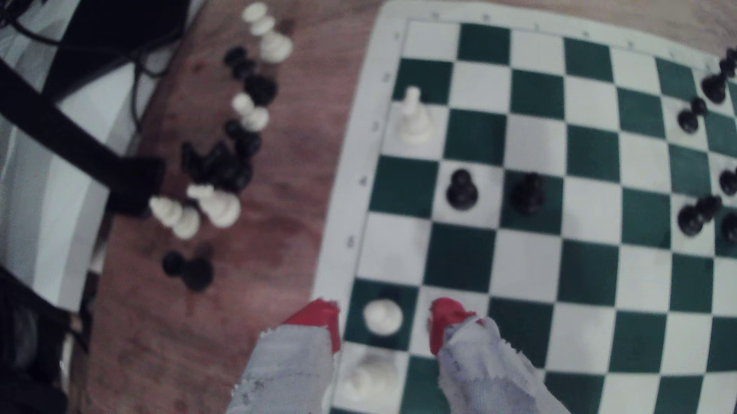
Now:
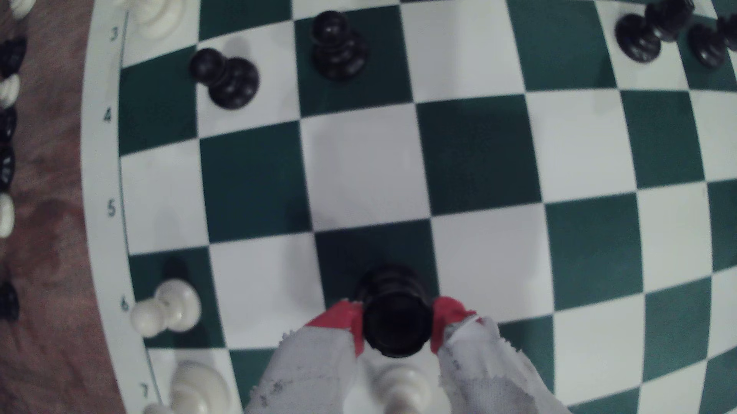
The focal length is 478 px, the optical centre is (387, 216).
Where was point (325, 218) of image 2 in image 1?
[498, 289]
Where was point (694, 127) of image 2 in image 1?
[712, 280]
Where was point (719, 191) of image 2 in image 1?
[719, 323]
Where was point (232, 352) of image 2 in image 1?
[412, 356]
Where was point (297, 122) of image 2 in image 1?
[495, 231]
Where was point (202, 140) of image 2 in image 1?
[434, 223]
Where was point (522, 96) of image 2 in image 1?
[617, 246]
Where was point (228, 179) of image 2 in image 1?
[445, 251]
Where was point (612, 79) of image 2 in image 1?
[669, 244]
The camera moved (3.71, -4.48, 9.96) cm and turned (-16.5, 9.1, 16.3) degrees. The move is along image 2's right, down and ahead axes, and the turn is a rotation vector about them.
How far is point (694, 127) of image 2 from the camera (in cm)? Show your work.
In image 1: (712, 280)
Lens distortion: too large to triangulate
Depth by eye ≈ 14.1 cm
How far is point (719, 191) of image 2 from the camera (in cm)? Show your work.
In image 1: (719, 323)
Lens distortion: too large to triangulate
Depth by eye ≈ 14.1 cm
